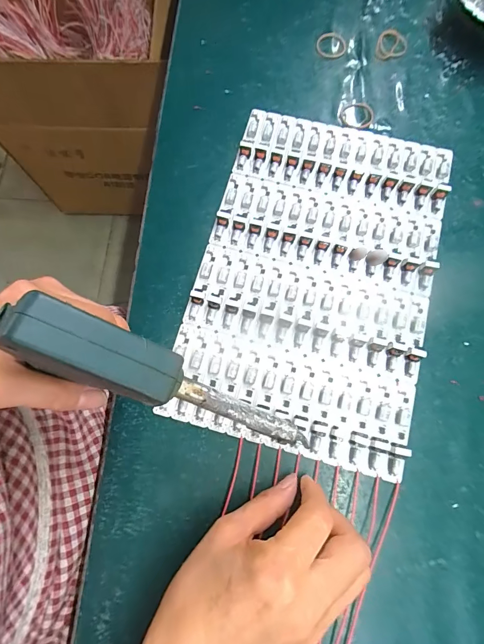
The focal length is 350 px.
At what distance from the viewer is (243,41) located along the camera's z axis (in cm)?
36.6

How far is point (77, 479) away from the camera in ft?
0.972

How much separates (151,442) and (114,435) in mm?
30

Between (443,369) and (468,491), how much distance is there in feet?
0.296

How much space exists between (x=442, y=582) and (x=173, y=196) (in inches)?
14.64

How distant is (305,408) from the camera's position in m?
0.275

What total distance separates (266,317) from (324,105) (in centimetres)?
22.6

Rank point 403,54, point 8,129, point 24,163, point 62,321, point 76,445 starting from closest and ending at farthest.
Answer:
point 62,321 → point 76,445 → point 403,54 → point 8,129 → point 24,163

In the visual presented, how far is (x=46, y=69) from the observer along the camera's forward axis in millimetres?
631

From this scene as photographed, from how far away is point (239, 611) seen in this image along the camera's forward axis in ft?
0.591

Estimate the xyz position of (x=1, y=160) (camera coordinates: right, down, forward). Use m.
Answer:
(-0.810, -0.544, 1.189)

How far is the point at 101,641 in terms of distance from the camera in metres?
0.239

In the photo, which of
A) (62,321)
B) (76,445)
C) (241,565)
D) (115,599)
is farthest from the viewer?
(76,445)

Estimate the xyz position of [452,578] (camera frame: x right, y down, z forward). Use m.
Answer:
(0.148, 0.180, 0.248)

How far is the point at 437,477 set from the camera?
0.265 meters

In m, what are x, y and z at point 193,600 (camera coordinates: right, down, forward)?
(-0.026, 0.150, 0.191)

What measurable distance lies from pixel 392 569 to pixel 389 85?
43.1 cm

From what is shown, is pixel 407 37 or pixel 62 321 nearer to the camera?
pixel 62 321

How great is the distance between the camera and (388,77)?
358mm

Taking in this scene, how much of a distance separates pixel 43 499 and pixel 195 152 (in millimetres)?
332

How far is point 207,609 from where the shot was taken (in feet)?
0.609

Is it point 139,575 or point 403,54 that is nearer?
point 139,575

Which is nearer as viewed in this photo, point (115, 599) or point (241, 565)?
point (241, 565)
